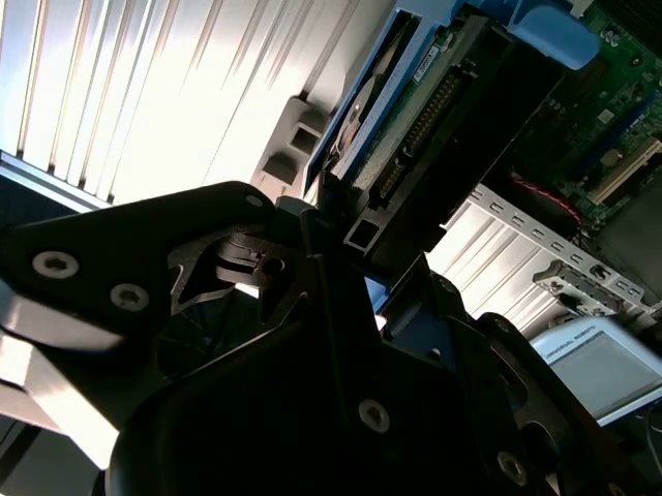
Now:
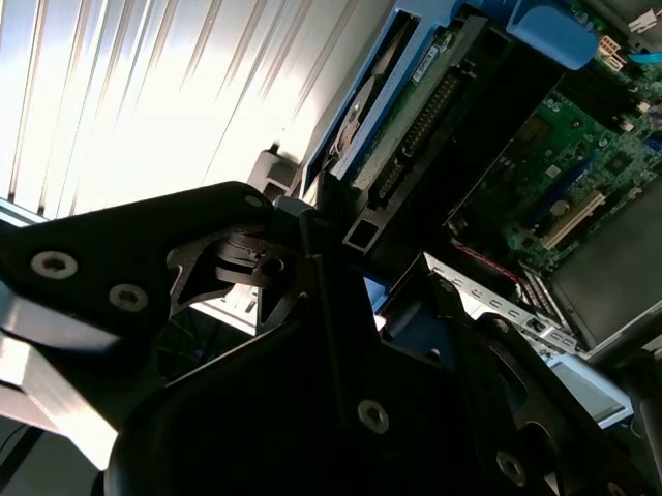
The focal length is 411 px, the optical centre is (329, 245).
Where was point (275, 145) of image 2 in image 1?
[304, 91]
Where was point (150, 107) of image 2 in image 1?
[171, 50]
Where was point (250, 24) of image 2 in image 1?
out of view
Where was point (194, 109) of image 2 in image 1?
[219, 50]
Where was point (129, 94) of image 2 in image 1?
[149, 34]
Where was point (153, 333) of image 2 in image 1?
on the gripper
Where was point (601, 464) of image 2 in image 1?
on the gripper
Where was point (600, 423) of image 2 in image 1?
[639, 401]
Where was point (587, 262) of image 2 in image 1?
[639, 218]
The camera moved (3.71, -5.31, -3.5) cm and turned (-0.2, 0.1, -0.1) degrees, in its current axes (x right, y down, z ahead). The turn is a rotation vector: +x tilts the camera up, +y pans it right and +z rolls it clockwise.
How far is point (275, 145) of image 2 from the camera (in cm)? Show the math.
Same point in image 1: (304, 91)
Lens distortion: small
Without the rotation = (304, 91) rotated by (0.2, -0.1, 0.1) degrees = (304, 89)
Parallax in y = 89 - 145 = -56 px
Pixels from centre = 89 - 245 = -156 px
Depth = (focal length * move down - pixels from centre * move ahead) / parallax = (411 * (-5.31) - (-156) * (-3.5)) / (-56) = (-2182.41 - 546) / (-56) = -2728.41 / (-56) = 48.7 cm
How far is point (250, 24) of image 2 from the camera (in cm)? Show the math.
Same point in image 1: out of view, so can't triangulate
Depth by eye ~ 41.9 cm
